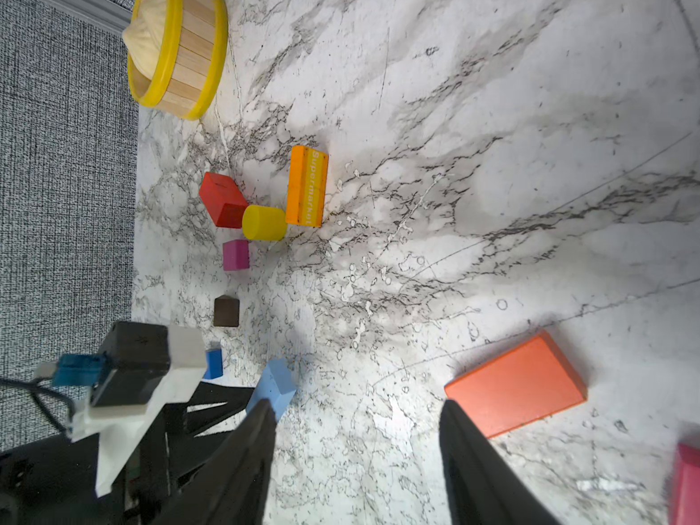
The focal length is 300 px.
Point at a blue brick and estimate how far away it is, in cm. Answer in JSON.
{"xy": [276, 387], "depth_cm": 23.4}
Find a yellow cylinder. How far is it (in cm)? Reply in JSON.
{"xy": [264, 220], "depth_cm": 26.8}
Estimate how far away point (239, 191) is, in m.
0.345
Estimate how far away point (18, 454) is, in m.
0.173
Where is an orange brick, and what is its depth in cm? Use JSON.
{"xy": [526, 386], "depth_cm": 14.2}
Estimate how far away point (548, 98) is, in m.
0.151
